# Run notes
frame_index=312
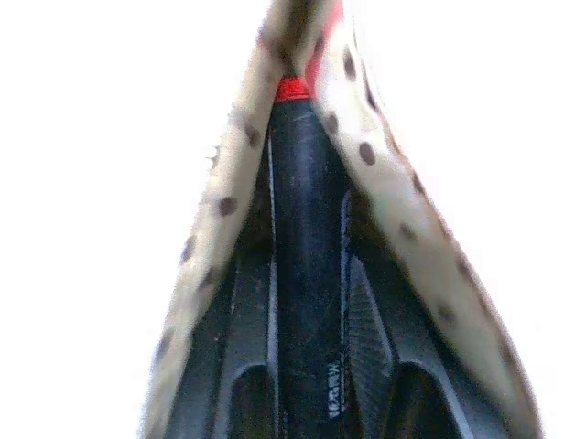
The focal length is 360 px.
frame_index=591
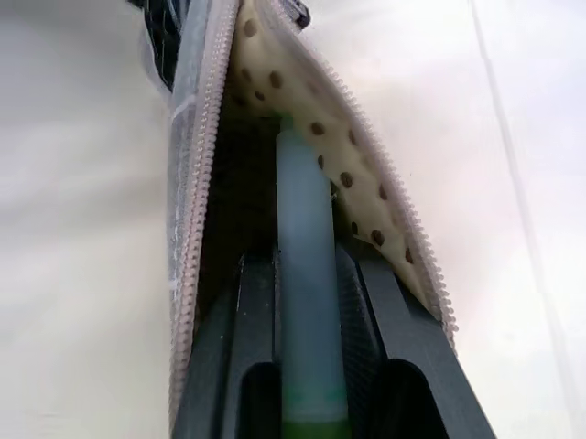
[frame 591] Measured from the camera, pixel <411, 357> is 57mm away.
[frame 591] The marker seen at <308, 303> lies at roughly 79mm from the camera.
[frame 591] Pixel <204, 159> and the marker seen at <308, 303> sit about 38mm from each other.
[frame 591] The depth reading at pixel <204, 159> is 72mm.
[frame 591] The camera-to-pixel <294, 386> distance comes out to 74mm.
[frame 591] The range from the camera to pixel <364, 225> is 84mm.
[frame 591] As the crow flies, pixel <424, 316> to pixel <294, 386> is 30mm.
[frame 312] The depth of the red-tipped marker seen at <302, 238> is 76mm.
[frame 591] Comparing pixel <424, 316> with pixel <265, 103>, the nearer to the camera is pixel <424, 316>.
